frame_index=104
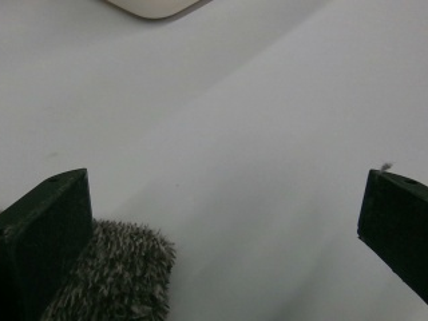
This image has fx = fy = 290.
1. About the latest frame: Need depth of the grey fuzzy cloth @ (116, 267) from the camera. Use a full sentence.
The camera is separated from the grey fuzzy cloth @ (116, 267) by 10.8 centimeters.
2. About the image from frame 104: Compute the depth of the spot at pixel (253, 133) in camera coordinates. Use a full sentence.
Judging by eye, the spot at pixel (253, 133) is 18.3 centimeters from the camera.
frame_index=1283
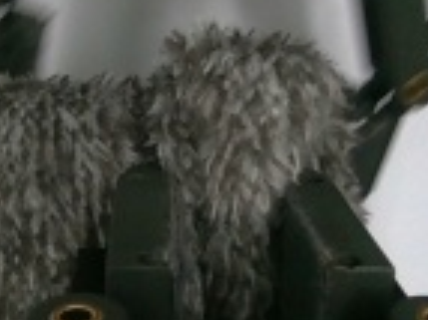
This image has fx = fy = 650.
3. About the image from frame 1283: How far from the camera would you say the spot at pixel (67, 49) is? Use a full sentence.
The camera is separated from the spot at pixel (67, 49) by 17.3 centimeters.
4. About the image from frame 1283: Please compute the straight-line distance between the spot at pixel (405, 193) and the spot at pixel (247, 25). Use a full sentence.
The 3D distance between the spot at pixel (405, 193) and the spot at pixel (247, 25) comes to 6.4 centimeters.
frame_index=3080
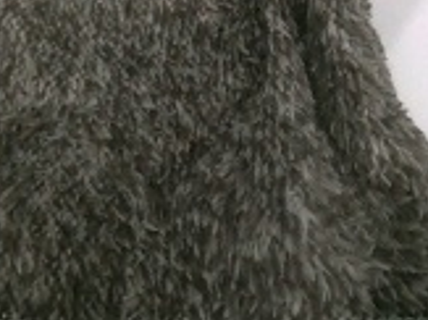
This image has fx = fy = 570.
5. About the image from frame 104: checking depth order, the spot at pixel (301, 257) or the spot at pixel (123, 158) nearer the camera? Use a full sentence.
Of the spot at pixel (301, 257) and the spot at pixel (123, 158), the lower depth value goes to the spot at pixel (301, 257).
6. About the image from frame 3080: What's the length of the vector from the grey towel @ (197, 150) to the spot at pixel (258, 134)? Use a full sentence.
The segment joining the grey towel @ (197, 150) and the spot at pixel (258, 134) has a length of 1.6 centimeters.
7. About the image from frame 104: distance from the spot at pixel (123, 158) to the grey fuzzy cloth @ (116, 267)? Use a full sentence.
Going straight from the spot at pixel (123, 158) to the grey fuzzy cloth @ (116, 267) covers 7.9 centimeters.
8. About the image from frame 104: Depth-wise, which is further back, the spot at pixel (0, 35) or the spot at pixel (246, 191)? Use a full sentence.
Of the spot at pixel (0, 35) and the spot at pixel (246, 191), the one farther from the camera is the spot at pixel (0, 35).
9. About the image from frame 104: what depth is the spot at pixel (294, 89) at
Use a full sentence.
Measured from the camera, the spot at pixel (294, 89) is 20.5 centimeters away.
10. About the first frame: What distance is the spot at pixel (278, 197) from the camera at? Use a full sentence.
The spot at pixel (278, 197) lies at roughly 15.6 centimeters from the camera.
